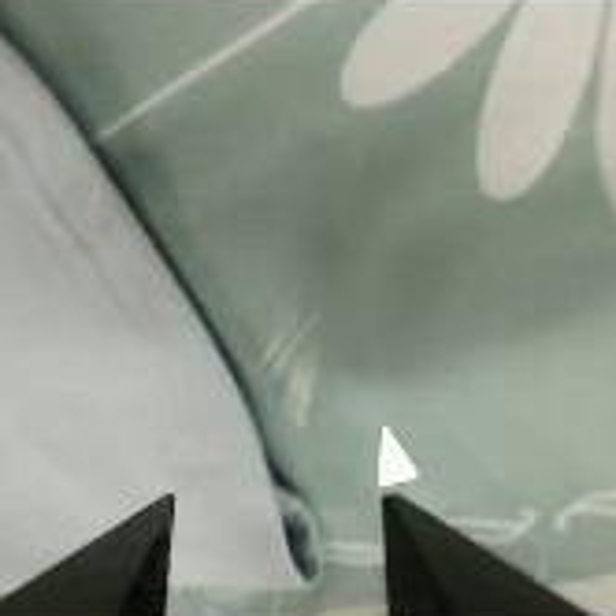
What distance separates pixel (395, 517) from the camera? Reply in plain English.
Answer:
Relative to the camera, pixel (395, 517) sits at a depth of 17.9 centimeters.
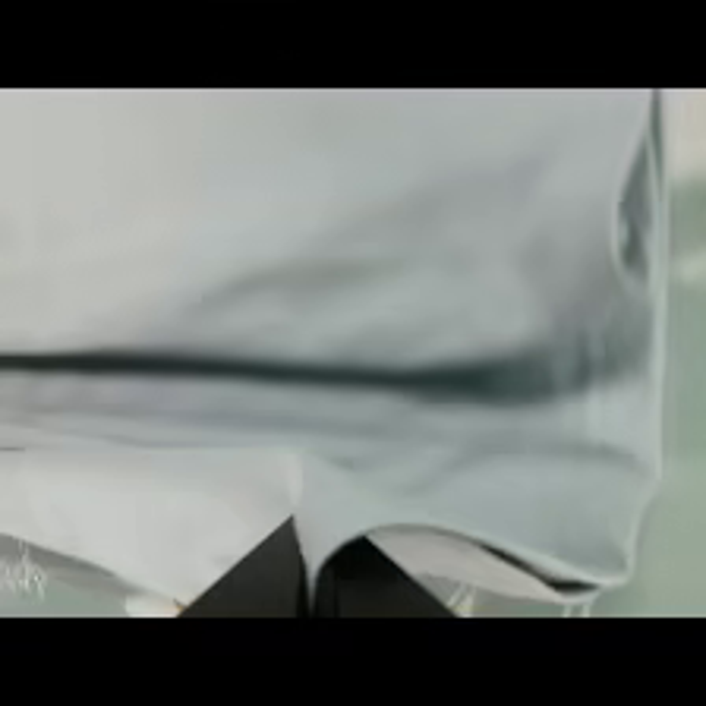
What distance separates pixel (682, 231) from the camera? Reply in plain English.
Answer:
Relative to the camera, pixel (682, 231) sits at a depth of 21.5 centimeters.
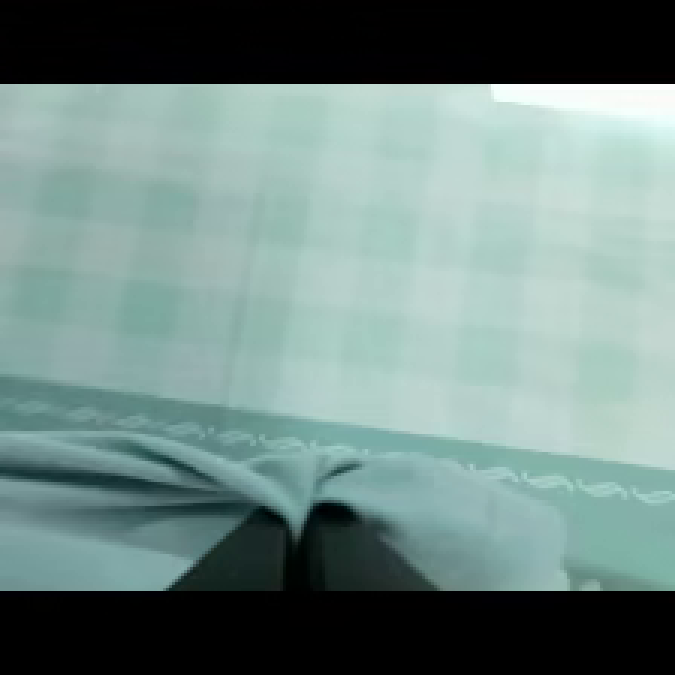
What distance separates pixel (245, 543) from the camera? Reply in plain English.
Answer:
Relative to the camera, pixel (245, 543) sits at a depth of 15.1 centimeters.
